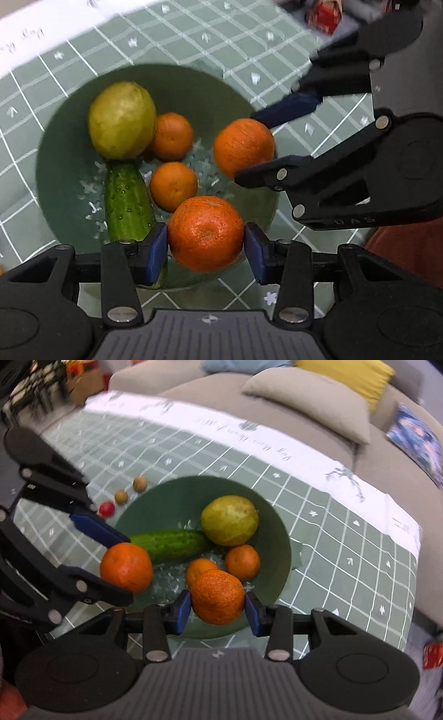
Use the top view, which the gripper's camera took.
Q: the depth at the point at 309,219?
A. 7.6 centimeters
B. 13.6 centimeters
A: B
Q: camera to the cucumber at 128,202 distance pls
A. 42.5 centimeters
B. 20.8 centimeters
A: B
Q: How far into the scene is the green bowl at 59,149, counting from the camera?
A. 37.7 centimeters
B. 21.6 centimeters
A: B
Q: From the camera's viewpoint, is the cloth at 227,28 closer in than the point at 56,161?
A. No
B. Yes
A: A
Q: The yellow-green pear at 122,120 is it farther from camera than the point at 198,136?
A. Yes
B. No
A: B
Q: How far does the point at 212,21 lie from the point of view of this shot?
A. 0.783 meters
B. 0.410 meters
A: B
